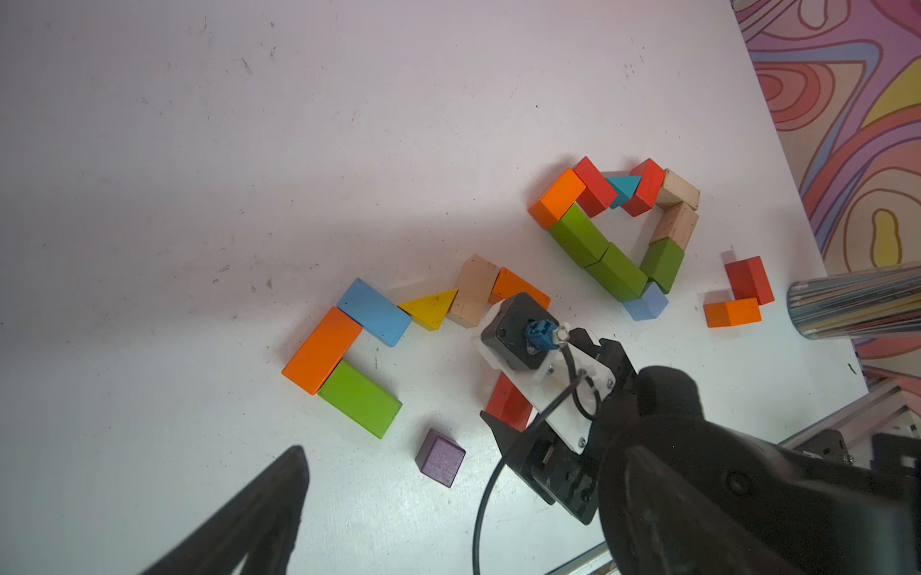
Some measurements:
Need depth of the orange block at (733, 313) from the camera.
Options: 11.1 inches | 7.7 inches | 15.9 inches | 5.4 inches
15.9 inches
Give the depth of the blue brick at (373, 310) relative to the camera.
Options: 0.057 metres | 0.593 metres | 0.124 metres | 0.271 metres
0.271 metres
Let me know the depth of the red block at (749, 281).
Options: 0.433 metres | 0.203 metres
0.433 metres
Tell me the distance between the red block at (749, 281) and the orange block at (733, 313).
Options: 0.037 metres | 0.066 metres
0.066 metres
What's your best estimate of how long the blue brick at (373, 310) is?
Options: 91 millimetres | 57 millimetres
57 millimetres
